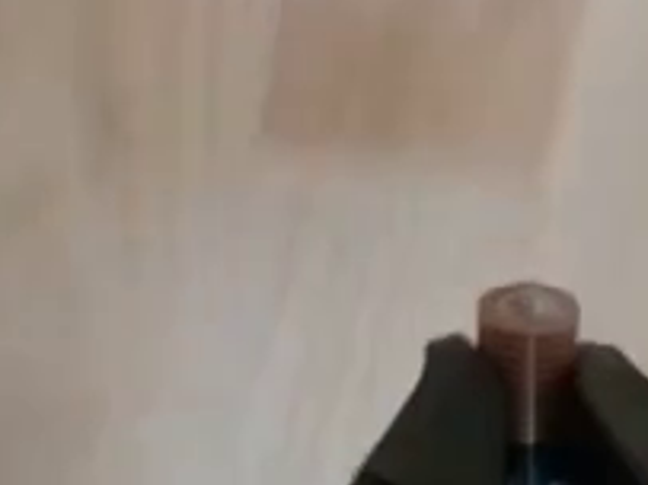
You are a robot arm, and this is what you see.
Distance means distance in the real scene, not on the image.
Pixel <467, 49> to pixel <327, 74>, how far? roughly 2.3 cm
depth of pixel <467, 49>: roughly 16.2 cm
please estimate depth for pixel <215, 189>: roughly 16.3 cm
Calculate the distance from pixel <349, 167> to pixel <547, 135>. roughly 3.4 cm
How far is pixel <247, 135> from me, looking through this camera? roughly 16.1 cm
